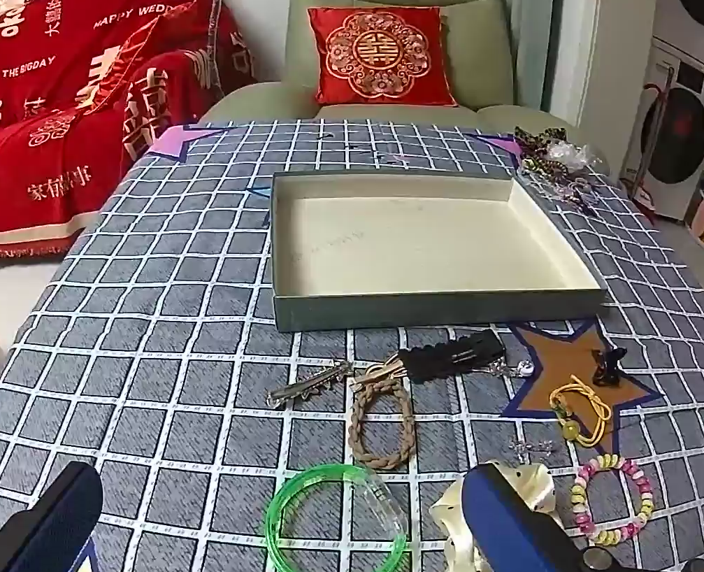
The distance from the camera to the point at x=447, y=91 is 1197 millimetres.
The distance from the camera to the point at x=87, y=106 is 1116 millimetres.
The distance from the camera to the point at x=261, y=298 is 348 millimetres.
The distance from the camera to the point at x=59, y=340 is 295 millimetres.
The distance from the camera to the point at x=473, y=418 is 271 millimetres.
